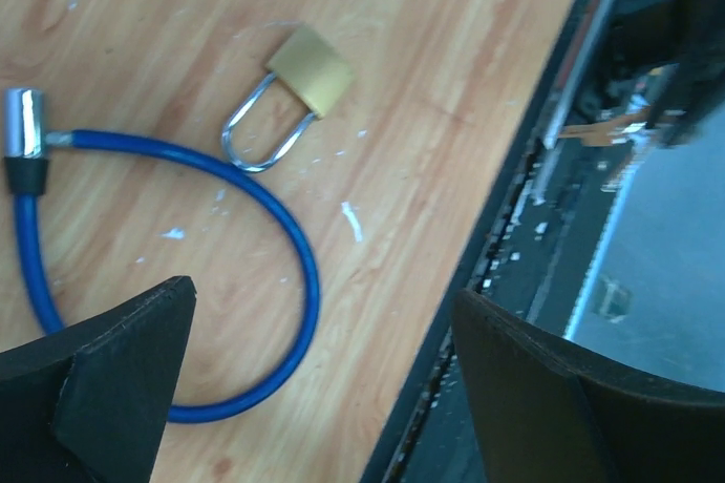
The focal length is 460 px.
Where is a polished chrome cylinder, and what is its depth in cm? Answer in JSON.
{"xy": [22, 99], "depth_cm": 25.7}
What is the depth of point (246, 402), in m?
0.33
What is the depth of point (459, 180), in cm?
40.9
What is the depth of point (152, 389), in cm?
11.8
